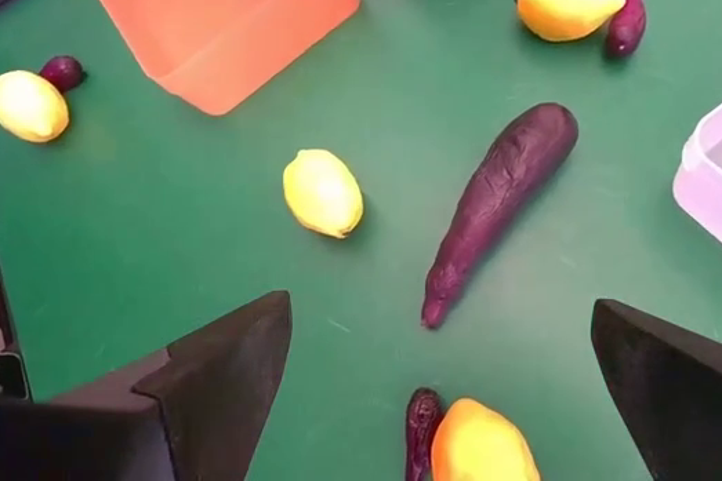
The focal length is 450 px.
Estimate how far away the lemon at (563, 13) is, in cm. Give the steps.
True span ≈ 6.5 cm
Edges: (518, 13), (615, 13)
Apparent span = 615 − 518 = 97 px
Depth = focal length × true span / apparent span = 450 × 6.5 / 97 = 30.2 cm
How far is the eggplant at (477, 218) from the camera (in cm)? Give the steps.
True span ≈ 14.4 cm
Edges: (425, 288), (562, 107)
Apparent span = √((562 − 425)² + (288 − 107)²) = 227 px
Depth = focal length × true span / apparent span = 450 × 14.4 / 227 = 28.5 cm
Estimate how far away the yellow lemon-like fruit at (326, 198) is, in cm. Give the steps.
True span ≈ 6.2 cm
Edges: (291, 163), (355, 226)
Apparent span = √((355 − 291)² + (226 − 163)²) = 90 px
Depth = focal length × true span / apparent span = 450 × 6.2 / 90 = 31.0 cm
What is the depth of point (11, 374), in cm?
34.0
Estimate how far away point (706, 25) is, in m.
0.313
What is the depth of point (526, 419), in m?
0.265
